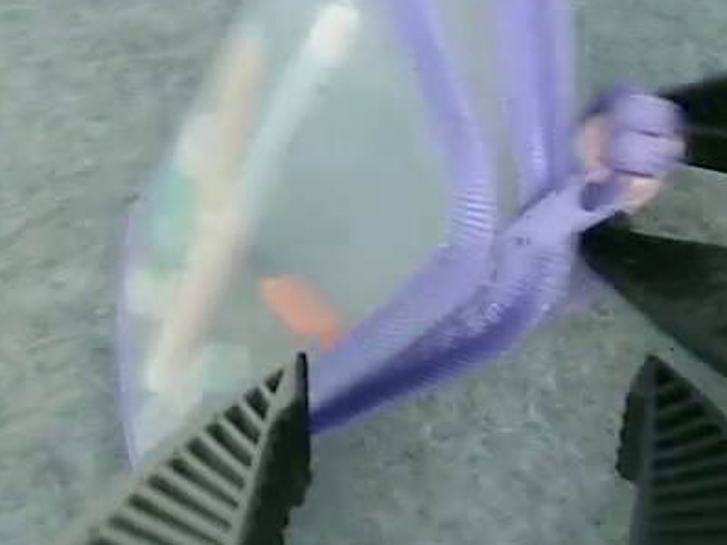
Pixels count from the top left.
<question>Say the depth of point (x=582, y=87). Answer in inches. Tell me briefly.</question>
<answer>Point (x=582, y=87) is at a depth of 15.3 in.</answer>
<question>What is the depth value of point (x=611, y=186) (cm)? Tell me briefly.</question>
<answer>Point (x=611, y=186) has a depth from the camera of 13.8 cm.</answer>
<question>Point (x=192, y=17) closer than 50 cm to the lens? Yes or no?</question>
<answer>yes</answer>
